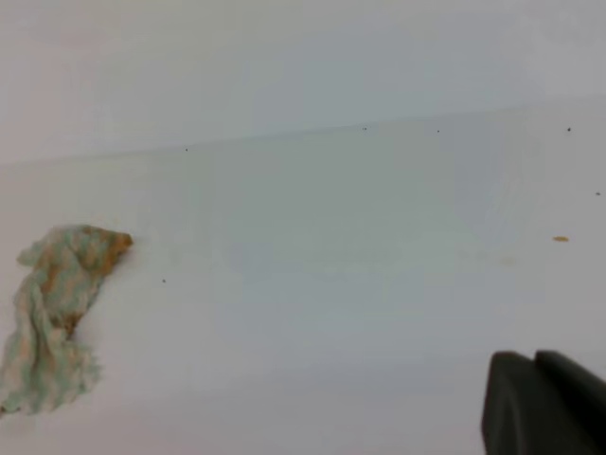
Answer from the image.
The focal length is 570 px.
What depth would a depth sensor at the camera report for the rag at (57, 313)? A rough figure will do.
Approximately 38 cm
What is the distance between the camera and the spot at pixel (73, 244)? A rough figure will do.
Approximately 44 cm
how far away is the spot at pixel (17, 197) from the camera in this shot
A rough figure will do.
Approximately 53 cm
